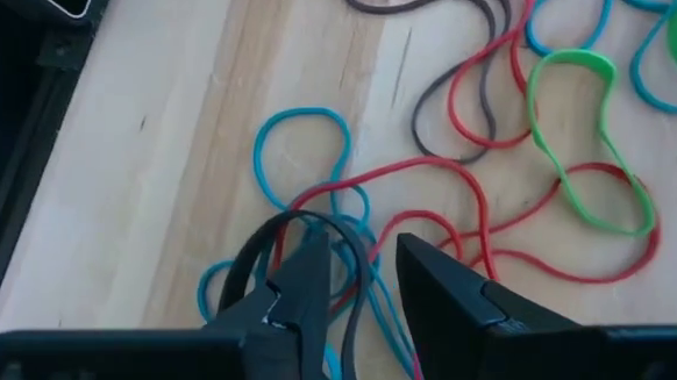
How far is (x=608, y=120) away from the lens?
0.141 m

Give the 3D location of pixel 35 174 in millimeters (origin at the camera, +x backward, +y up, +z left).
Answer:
(-172, 7, 140)

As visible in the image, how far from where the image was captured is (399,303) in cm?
13.8

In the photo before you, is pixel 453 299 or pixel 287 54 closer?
pixel 453 299

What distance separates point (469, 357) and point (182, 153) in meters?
0.141

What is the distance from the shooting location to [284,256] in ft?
0.481

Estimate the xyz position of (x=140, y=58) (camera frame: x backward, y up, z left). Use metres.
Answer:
(-0.177, 0.062, 0.094)

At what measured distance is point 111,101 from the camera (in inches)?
6.87

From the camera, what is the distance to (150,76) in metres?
0.174

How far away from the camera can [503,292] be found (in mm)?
71

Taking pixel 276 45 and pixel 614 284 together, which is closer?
pixel 614 284

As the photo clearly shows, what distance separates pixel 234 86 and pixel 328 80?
0.139 ft

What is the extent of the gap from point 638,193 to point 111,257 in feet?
0.674

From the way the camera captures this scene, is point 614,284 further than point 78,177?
No

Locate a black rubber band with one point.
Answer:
(361, 263)

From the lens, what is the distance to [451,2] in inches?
6.31

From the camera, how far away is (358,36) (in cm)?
16.3

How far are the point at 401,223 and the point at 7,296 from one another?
6.74 inches
